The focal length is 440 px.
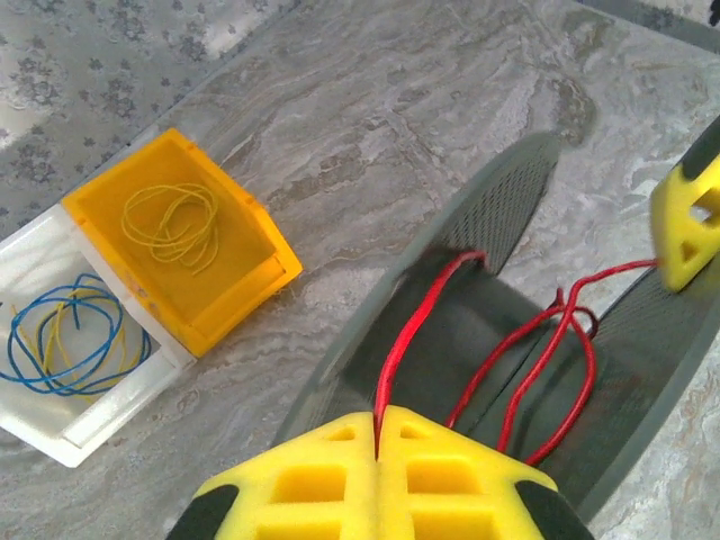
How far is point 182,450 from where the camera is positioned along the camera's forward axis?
36.7 centimetres

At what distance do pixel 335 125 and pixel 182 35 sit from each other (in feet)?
0.71

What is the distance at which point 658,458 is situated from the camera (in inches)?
13.64

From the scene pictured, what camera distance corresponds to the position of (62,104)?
457mm

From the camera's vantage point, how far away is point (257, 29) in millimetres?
598

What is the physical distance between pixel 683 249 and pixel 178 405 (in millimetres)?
381

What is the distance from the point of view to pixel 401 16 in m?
0.59

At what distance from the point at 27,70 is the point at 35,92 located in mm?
21

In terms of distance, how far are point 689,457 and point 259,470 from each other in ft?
1.33

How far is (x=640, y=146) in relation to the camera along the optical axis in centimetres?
47.9

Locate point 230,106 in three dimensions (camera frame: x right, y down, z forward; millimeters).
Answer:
(-165, -201, 536)

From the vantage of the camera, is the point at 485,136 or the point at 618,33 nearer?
the point at 485,136

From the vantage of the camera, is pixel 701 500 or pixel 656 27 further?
pixel 656 27

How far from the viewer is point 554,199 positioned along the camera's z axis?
455 millimetres

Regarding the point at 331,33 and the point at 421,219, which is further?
the point at 331,33

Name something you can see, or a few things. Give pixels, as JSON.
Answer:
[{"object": "orange bin", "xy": [235, 276]}, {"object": "thin red cable", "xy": [411, 326]}]

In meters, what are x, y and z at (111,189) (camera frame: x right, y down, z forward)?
(-0.233, -0.074, 0.402)

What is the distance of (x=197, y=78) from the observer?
57.0 centimetres
